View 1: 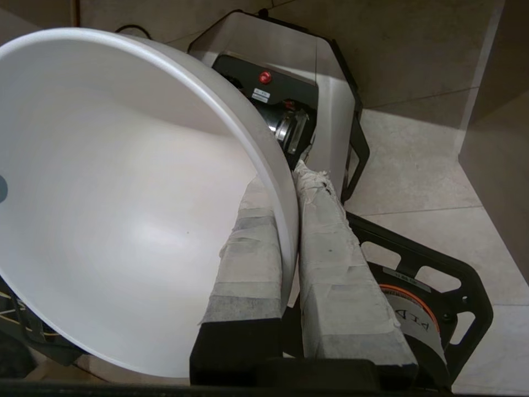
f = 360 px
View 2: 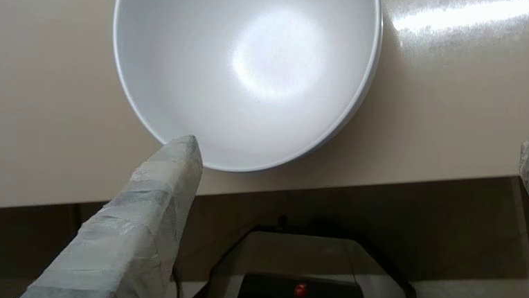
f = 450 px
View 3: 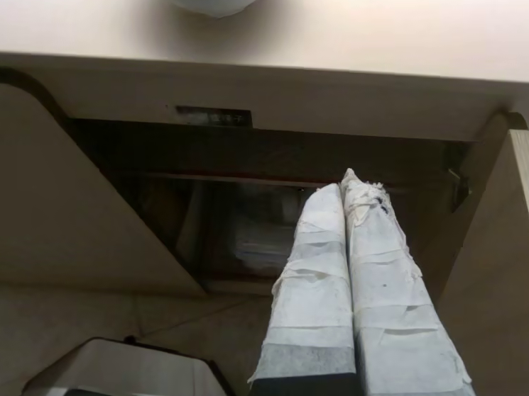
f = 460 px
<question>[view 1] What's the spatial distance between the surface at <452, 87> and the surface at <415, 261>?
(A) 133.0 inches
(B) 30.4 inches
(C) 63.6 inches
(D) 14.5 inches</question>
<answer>(B) 30.4 inches</answer>
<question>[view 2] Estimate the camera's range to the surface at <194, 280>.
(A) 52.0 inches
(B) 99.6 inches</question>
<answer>(A) 52.0 inches</answer>
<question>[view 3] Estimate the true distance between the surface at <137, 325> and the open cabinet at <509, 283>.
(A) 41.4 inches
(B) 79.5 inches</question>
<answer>(A) 41.4 inches</answer>
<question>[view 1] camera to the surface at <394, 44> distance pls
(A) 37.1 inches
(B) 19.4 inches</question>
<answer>(A) 37.1 inches</answer>
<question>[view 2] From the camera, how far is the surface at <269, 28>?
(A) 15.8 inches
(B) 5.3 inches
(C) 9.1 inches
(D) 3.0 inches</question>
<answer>(C) 9.1 inches</answer>
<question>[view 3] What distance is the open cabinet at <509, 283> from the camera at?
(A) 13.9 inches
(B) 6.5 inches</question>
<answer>(A) 13.9 inches</answer>
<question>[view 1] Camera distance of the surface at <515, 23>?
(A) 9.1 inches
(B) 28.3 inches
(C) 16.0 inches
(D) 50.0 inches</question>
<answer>(B) 28.3 inches</answer>
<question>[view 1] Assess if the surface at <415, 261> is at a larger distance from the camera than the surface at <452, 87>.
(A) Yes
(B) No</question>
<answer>(B) No</answer>
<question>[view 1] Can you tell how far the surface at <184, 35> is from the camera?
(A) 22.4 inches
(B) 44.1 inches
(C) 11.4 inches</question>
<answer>(B) 44.1 inches</answer>
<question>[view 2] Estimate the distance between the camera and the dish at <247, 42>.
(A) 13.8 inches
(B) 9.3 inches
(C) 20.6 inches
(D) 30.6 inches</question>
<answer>(B) 9.3 inches</answer>
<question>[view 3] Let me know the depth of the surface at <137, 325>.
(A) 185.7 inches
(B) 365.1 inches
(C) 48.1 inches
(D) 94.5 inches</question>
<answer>(C) 48.1 inches</answer>
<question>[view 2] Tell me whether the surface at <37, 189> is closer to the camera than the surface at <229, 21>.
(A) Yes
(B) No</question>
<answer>(B) No</answer>
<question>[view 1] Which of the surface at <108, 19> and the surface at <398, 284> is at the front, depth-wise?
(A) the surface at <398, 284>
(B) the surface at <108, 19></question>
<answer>(A) the surface at <398, 284></answer>
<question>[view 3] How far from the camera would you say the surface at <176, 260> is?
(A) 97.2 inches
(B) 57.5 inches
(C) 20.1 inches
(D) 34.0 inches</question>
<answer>(D) 34.0 inches</answer>
